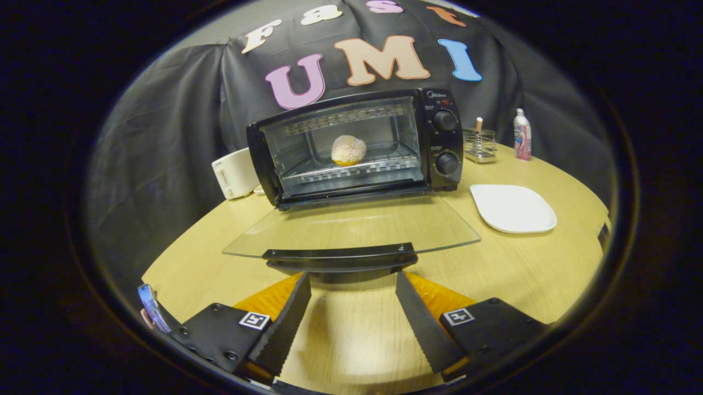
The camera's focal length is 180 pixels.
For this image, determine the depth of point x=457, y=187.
Roughly 31 cm.
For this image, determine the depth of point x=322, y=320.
Roughly 14 cm.
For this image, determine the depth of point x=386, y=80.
Roughly 56 cm.
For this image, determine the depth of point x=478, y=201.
Roughly 24 cm.
